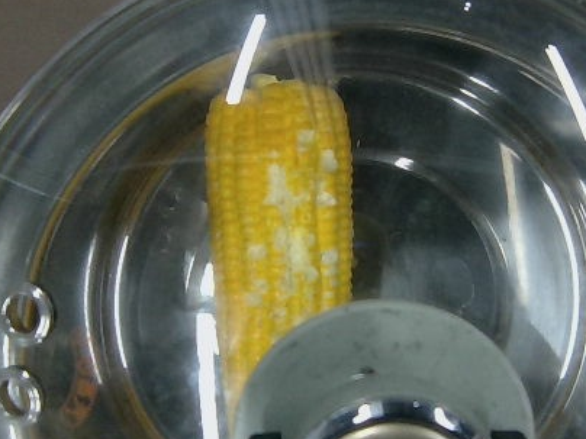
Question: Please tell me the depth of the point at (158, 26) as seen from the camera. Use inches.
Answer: 7.4 in

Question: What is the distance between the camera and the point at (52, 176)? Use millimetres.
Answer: 199 mm

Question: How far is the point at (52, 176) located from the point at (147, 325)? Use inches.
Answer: 3.4 in

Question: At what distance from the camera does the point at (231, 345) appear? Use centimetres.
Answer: 23.1 cm

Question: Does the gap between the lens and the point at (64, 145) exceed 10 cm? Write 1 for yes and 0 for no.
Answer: 1

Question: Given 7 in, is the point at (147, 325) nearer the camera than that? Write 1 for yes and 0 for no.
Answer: 0

